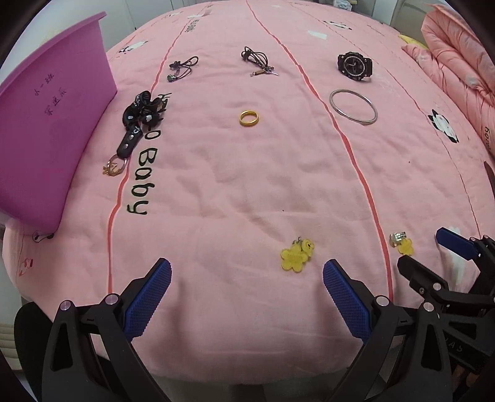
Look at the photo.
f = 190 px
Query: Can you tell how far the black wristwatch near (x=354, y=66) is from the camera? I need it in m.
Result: 0.219 m
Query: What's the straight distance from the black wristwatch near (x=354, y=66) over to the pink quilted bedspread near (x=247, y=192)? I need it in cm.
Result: 30.0 cm
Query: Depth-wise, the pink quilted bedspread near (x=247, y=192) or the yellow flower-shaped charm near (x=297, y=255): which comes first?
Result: the yellow flower-shaped charm
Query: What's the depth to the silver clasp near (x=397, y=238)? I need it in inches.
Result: 5.3 in
